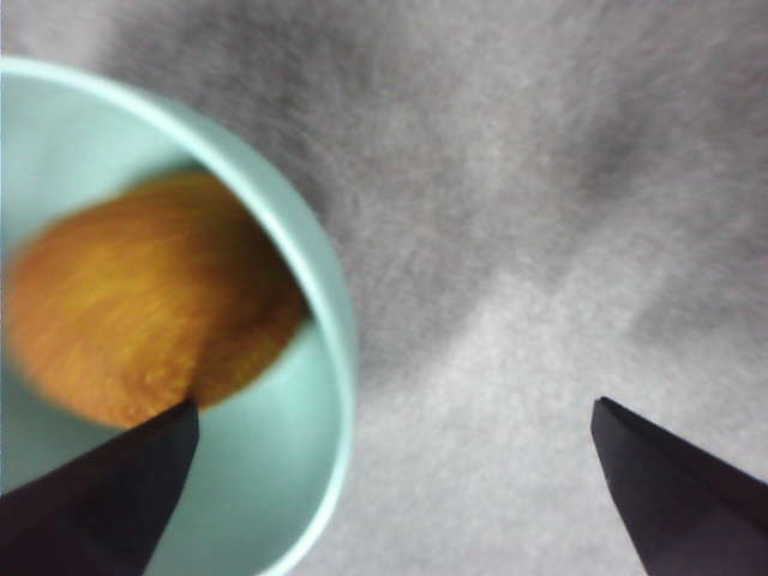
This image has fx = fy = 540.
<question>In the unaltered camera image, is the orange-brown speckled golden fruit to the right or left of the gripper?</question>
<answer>left</answer>
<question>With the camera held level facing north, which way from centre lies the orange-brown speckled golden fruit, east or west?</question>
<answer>west</answer>
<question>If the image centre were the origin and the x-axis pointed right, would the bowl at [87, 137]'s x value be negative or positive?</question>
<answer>negative</answer>
